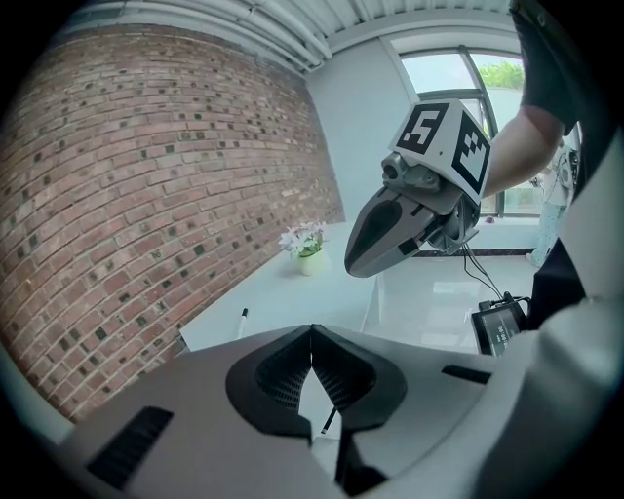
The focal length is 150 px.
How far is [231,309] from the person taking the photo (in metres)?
0.495

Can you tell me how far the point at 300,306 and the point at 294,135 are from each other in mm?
1397

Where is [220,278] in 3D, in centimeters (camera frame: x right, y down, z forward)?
(-44.5, 14.4, 63.7)

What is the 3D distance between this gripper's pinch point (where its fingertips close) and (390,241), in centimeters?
8.8

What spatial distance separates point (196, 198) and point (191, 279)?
363 mm

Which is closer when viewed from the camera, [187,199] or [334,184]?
[187,199]

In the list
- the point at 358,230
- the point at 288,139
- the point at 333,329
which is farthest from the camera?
the point at 288,139

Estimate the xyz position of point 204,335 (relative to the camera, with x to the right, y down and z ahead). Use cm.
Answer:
(-36.3, 29.2, 38.2)

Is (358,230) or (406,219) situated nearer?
(406,219)

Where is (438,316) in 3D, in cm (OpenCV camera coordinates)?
(95.9, 51.9, 86.3)

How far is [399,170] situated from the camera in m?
0.125

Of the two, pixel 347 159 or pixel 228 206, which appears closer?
pixel 228 206

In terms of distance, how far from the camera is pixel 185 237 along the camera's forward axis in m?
0.512

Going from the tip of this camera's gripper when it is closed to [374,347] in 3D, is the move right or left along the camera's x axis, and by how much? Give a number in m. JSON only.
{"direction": "right", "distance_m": 0.026}

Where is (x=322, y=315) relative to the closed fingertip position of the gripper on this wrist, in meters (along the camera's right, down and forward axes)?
(0.017, 0.126, 0.264)

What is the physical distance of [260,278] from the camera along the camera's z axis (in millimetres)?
679

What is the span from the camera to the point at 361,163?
1.573 m

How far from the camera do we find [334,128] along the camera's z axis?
148.9 cm

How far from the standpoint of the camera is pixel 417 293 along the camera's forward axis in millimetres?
1143

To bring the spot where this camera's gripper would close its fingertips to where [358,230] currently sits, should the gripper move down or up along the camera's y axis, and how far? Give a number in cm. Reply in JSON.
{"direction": "up", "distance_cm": 7.5}

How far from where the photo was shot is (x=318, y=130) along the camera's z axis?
148.1cm

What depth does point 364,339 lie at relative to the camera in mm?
80

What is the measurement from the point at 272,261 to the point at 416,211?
0.806 m

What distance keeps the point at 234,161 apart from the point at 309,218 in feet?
2.454

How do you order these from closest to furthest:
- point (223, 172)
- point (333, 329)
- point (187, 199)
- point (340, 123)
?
point (333, 329) → point (187, 199) → point (223, 172) → point (340, 123)

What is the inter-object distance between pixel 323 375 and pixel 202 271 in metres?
0.695

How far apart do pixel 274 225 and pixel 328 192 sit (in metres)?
0.918
